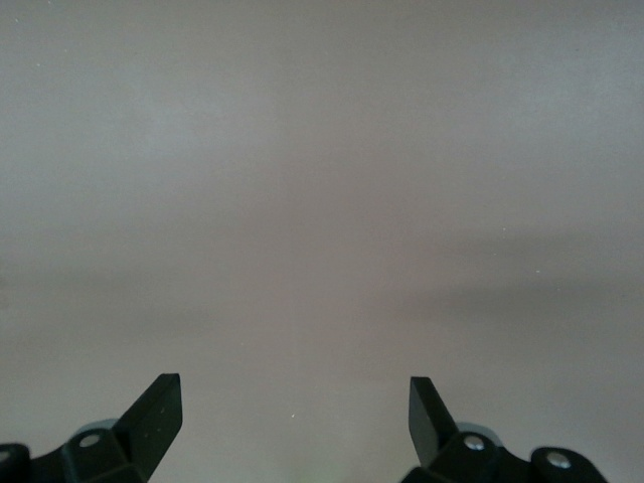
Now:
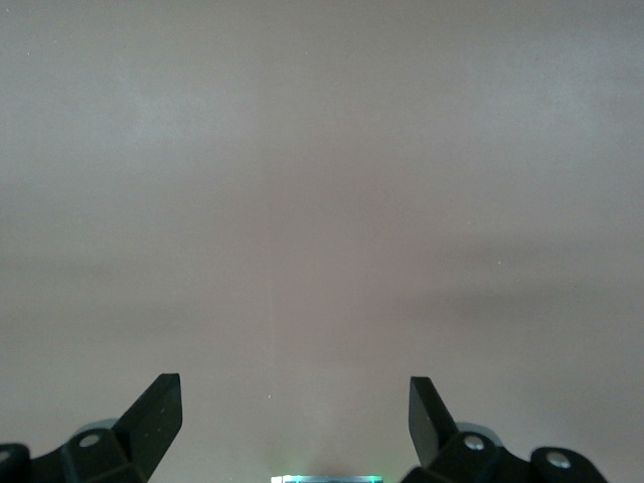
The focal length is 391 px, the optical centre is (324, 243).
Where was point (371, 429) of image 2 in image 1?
[402, 449]
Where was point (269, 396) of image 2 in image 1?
[292, 416]
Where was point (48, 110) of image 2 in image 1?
[59, 121]
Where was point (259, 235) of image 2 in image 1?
[279, 247]
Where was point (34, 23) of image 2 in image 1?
[44, 32]
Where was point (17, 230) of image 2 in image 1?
[30, 247]
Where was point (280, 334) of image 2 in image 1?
[303, 351]
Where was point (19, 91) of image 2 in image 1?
[30, 103]
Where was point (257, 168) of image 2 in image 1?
[276, 176]
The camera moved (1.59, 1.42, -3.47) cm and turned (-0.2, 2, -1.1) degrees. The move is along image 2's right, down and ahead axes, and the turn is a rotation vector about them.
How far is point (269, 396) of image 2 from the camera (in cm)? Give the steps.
Same point in image 1: (292, 416)
Lens distortion: small
Corrected for the turn = (292, 416) rotated by (0.2, -2, 1.1) degrees = (275, 414)
Shift in y = 414 - 396 = 18 px
Pixels from centre = 414 - 243 = 171 px
Depth = (focal length * move down - pixels from centre * move ahead) / shift = (391 * 1.42 - 171 * (-3.47)) / 18 = (555.22 - (-593.37)) / 18 = 1148.59 / 18 = 63.8 cm
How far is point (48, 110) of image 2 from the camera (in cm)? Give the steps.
Same point in image 1: (59, 121)
Lens distortion: small
Corrected for the turn = (59, 121) rotated by (0.2, -2, 1.1) degrees = (41, 111)
Shift in x = 41 - 48 = -7 px, too small to triangulate
Estimated depth ≈ 56.4 cm
